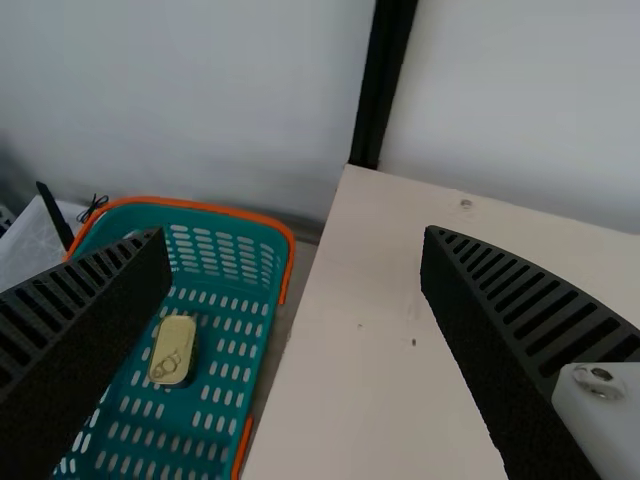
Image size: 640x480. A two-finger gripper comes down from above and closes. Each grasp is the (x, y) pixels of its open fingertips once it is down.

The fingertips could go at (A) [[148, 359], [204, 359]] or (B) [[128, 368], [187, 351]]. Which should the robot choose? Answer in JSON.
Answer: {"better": "A", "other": "finger_hits_object"}

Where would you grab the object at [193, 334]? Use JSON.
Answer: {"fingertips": [[148, 359], [206, 348]]}

